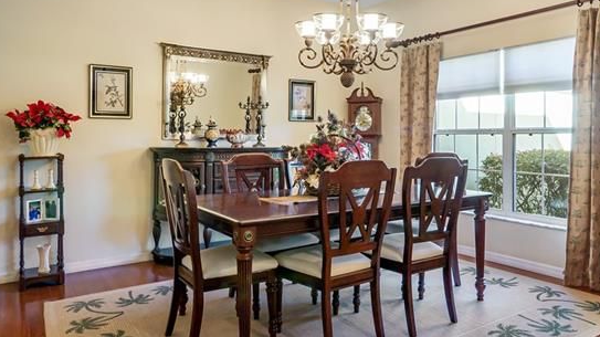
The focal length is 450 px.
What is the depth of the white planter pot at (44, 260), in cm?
347.4
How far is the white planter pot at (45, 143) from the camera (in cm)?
342.4
